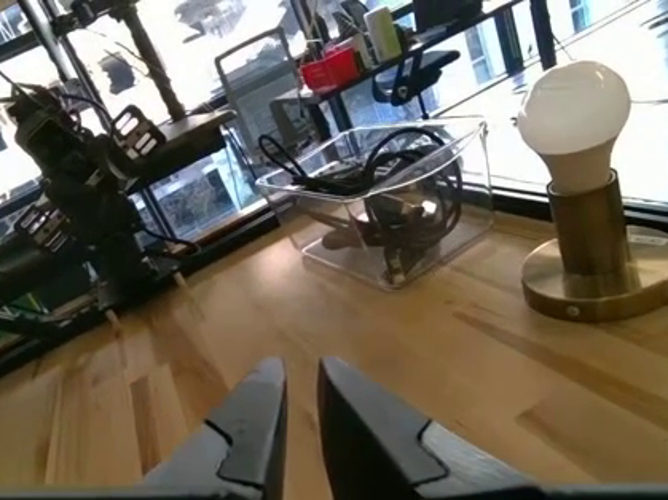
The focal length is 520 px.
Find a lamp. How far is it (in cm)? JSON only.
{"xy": [601, 273], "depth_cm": 33.9}
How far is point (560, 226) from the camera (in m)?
0.347
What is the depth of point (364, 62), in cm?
239.4
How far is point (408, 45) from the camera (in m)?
2.468
